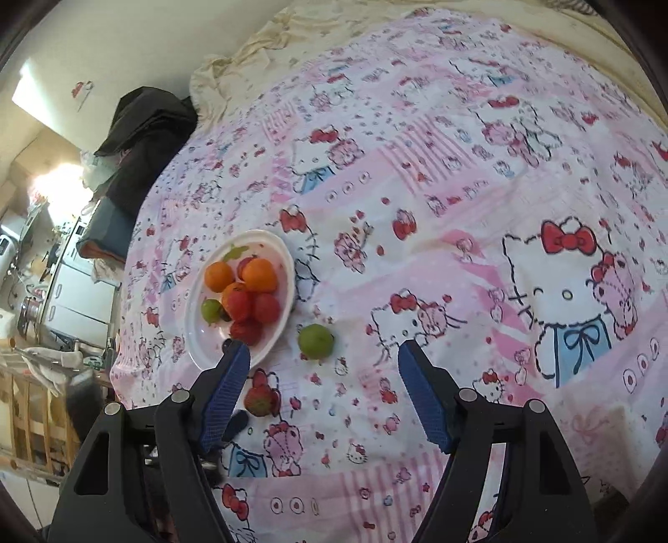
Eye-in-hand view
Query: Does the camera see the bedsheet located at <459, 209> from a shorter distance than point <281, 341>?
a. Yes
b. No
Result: a
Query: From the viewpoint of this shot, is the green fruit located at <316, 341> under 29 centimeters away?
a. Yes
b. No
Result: a
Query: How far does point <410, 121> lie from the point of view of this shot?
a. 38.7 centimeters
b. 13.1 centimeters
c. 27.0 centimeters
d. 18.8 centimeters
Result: c
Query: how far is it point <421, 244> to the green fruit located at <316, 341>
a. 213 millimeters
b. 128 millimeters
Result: b
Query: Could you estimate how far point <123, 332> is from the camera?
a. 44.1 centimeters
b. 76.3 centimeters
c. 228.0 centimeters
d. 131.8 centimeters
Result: a
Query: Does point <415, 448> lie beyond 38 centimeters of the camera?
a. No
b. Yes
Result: a
